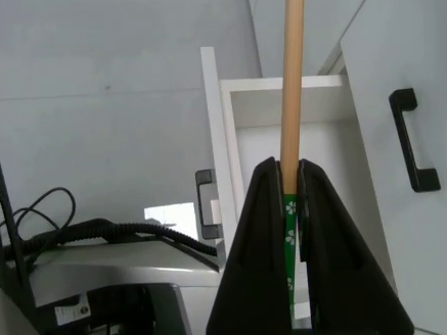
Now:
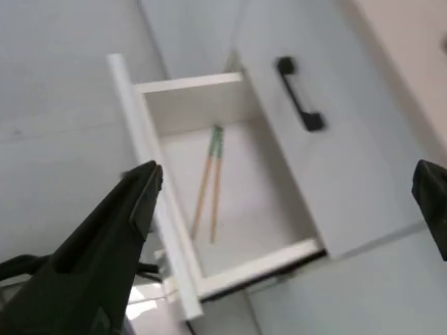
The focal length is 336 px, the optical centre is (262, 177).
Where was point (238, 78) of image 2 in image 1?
[337, 82]
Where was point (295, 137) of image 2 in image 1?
[391, 177]
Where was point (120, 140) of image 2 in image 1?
[199, 108]
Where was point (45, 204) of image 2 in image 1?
[124, 162]
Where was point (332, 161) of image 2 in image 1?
[434, 228]
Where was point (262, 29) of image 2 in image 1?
[380, 39]
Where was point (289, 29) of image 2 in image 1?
[418, 54]
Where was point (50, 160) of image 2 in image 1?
[133, 120]
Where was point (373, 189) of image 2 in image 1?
out of view
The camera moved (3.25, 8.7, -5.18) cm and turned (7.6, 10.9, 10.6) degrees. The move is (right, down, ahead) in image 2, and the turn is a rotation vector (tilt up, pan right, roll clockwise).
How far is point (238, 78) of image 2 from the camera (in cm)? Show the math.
Same point in image 1: (337, 82)
Lens distortion: small
With the camera's turn undone = (337, 82) rotated by (-7.6, -10.9, -10.6) degrees = (257, 124)
Disparity in y = 124 - 78 = 46 px
Pixels from centre = 124 - 177 = -53 px
Depth = (focal length · move down - pixels from centre · move ahead) / disparity = (336 · 8.7 - (-53) · (-5.18)) / 46 = (2923.2 - 274.54) / 46 = 2648.66 / 46 = 57.6 cm
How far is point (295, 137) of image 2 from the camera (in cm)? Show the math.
Same point in image 1: (391, 177)
Lens distortion: small
With the camera's turn undone = (391, 177) rotated by (-7.6, -10.9, -10.6) degrees = (324, 204)
Disparity in y = 204 - 137 = 67 px
Pixels from centre = 204 - 177 = 27 px
Depth = (focal length · move down - pixels from centre · move ahead) / disparity = (336 · 8.7 - 27 · (-5.18)) / 67 = (2923.2 - (-139.86)) / 67 = 3063.06 / 67 = 45.7 cm
